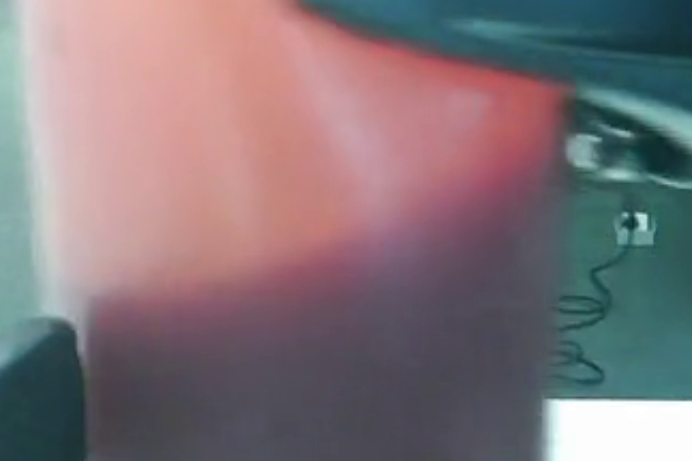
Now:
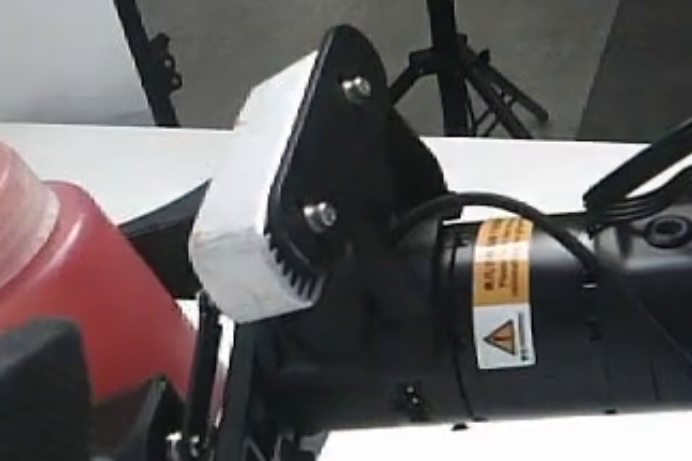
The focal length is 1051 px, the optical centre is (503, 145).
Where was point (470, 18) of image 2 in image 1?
hidden
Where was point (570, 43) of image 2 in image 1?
hidden
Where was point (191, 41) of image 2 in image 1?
out of view
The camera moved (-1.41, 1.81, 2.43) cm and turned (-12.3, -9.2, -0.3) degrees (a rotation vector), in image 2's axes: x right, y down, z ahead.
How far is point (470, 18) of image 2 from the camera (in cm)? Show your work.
Same point in image 1: hidden, so can't triangulate
Depth by eye ≈ 243.1 cm
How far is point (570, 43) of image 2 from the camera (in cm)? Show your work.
Same point in image 1: hidden, so can't triangulate
Depth by eye ≈ 228.3 cm
